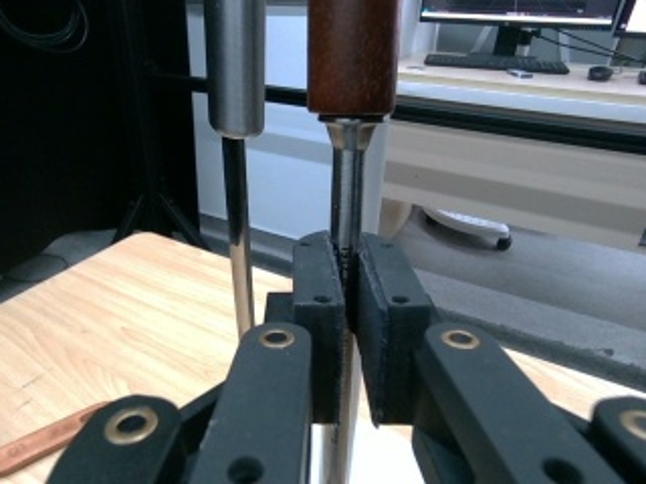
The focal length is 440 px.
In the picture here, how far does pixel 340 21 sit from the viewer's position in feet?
0.293

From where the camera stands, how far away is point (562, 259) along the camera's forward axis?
1790 millimetres

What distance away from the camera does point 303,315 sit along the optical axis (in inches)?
3.10

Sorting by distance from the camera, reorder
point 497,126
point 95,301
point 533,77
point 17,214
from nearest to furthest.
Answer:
1. point 95,301
2. point 497,126
3. point 533,77
4. point 17,214

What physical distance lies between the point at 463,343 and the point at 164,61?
1.554 metres

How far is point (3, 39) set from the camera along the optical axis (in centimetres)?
118.4

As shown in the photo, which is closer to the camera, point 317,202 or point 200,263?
point 200,263

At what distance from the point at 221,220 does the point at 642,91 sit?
1.502 metres

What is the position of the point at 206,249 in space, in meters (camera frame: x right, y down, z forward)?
(-0.423, 0.026, 1.582)

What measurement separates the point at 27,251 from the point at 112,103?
59.3cm

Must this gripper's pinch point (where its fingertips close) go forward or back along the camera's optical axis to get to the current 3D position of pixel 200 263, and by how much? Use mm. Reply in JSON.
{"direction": "forward", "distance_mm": 501}

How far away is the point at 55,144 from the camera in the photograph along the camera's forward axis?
1411 mm

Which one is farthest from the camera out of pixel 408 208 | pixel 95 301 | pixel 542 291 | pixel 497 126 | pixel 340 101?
pixel 408 208

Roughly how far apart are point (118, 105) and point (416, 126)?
1.039 metres

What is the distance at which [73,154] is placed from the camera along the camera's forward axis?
4.838 ft

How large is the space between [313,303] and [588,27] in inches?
65.00

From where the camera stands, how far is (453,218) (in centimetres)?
186.1

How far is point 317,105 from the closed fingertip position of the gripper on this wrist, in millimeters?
41

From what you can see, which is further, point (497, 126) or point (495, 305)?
point (495, 305)

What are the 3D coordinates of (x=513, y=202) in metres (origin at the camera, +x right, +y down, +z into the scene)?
(0.570, -0.118, 1.334)

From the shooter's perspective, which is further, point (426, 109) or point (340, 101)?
point (426, 109)

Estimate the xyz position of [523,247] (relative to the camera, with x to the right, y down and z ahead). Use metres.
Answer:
(0.839, 0.021, 1.867)

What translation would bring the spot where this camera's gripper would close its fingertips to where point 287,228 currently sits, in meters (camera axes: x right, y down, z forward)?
(-0.145, -0.058, 1.620)

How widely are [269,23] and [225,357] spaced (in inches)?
50.65

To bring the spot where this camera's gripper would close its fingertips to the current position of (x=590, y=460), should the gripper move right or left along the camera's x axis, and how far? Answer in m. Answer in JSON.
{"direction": "right", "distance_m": 0.024}

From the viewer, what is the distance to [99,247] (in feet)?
5.636

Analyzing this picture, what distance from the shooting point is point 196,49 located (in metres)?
1.567
